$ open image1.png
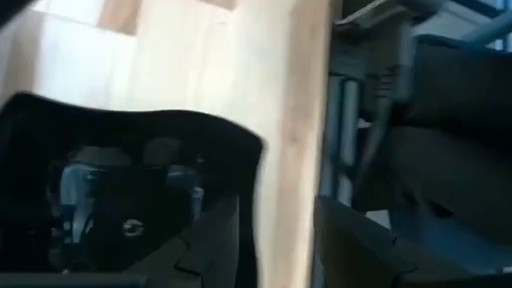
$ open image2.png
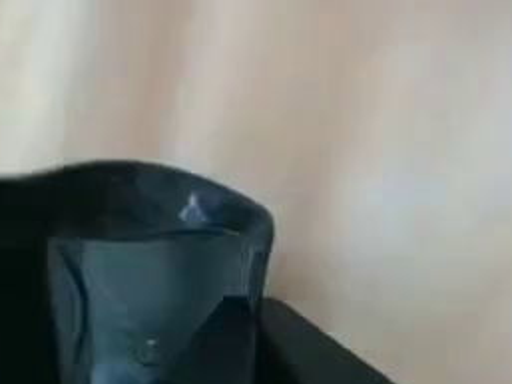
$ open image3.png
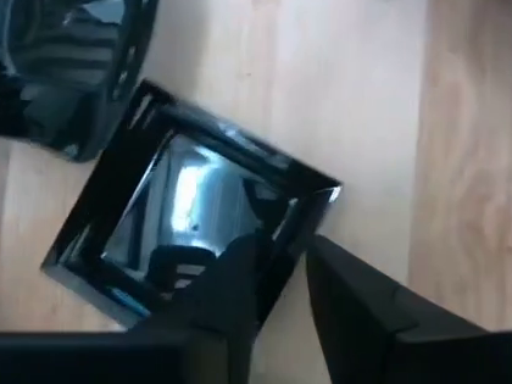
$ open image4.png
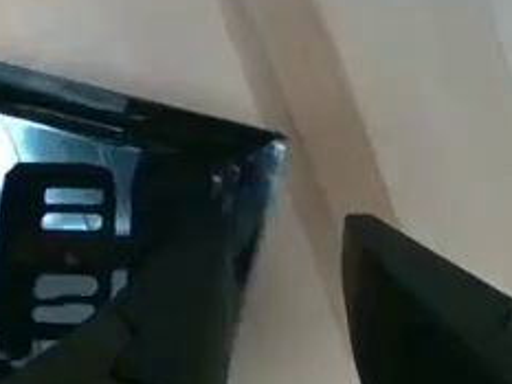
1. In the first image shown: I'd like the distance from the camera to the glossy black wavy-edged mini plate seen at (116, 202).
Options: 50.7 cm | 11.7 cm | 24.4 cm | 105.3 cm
11.7 cm
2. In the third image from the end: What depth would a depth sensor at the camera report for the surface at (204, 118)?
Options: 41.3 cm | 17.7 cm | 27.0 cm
17.7 cm
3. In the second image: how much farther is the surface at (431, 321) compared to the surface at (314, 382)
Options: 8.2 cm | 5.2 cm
8.2 cm
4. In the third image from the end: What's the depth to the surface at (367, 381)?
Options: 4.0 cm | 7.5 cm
7.5 cm
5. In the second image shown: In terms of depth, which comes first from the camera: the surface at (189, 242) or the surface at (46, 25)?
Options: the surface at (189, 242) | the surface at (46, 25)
the surface at (189, 242)
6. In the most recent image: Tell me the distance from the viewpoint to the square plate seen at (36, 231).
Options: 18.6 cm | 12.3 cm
12.3 cm
